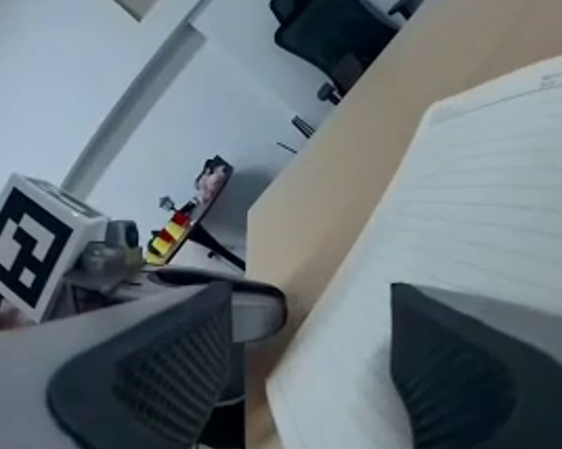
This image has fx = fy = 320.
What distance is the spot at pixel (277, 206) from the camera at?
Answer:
416 mm
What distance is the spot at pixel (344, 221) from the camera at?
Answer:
249 mm
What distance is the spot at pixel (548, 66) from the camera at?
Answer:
132 mm
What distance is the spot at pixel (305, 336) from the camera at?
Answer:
203 mm
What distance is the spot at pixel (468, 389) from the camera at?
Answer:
75 mm
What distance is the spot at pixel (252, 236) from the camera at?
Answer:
433 mm
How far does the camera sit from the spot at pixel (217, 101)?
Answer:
1810 mm
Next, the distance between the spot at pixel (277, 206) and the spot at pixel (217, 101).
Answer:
1613 mm
